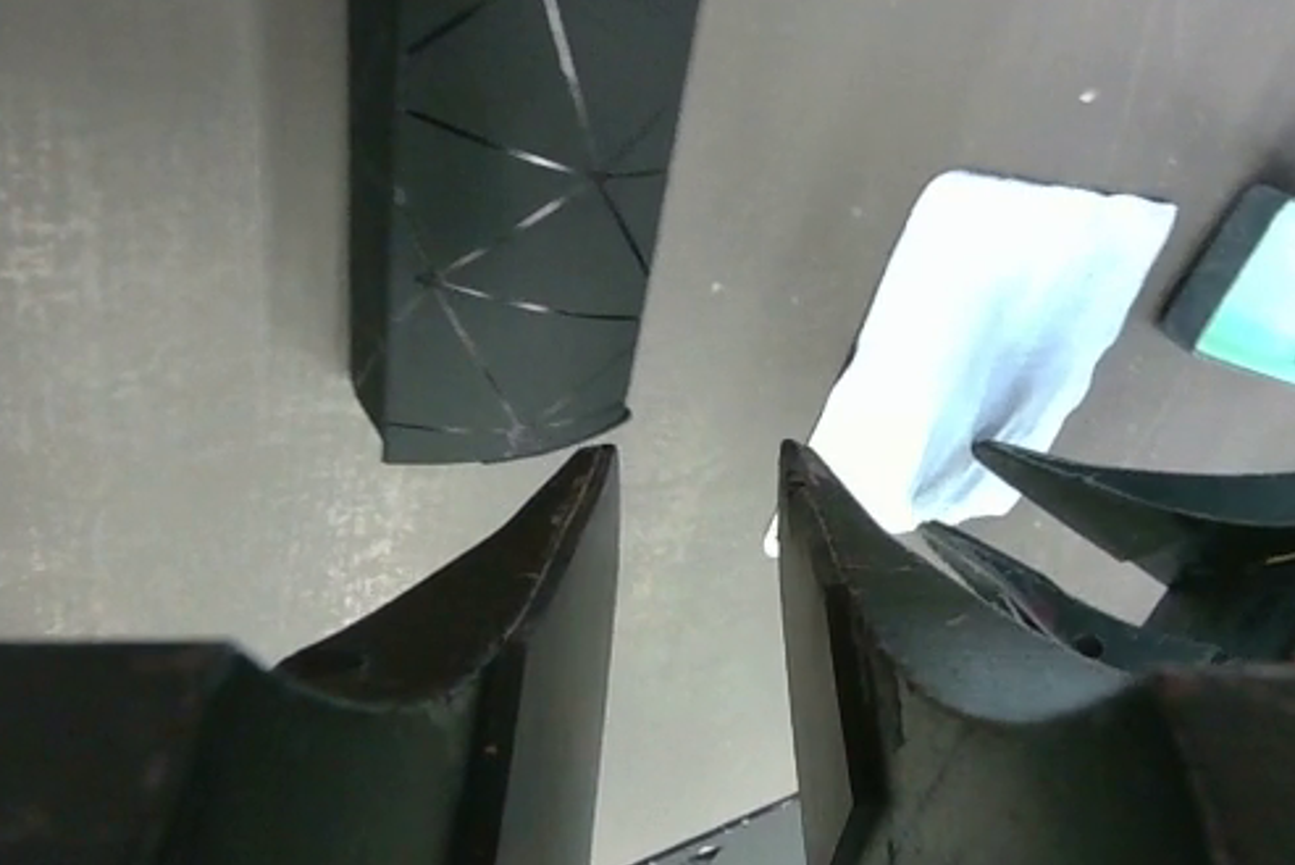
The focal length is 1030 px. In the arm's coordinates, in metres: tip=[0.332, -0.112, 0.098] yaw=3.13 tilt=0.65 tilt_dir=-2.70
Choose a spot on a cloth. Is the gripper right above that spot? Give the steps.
Cloth: at (1009, 285)
Spot straight below the gripper: (542, 319)
Error right in the image ≈ 0.174 m
Error up in the image ≈ -0.071 m, ignoring height (the point only appears above the landing spot because of the viewpoint)
Image right, in the arm's axes = (cos(yaw), sin(yaw)) = (cos(3.13), sin(3.13)) = (-1.000, 0.012)
Image up, in the arm's axes = (-sin(yaw), cos(yaw)) = (-0.012, -1.000)
Move = error right × image right + error up × image up = 0.174 × (-1.000, 0.012) + (-0.071) × (-0.012, -1.000) = (-0.173, 0.073) m
Target = tip + move = (0.332, -0.112) + (-0.173, 0.073) = (0.159, -0.039) m
Distance to move = √((-0.173)² + 0.073²) = 0.188 m
Lined up (within 0.02 m)? 0.188 ≥ 0.02, so no
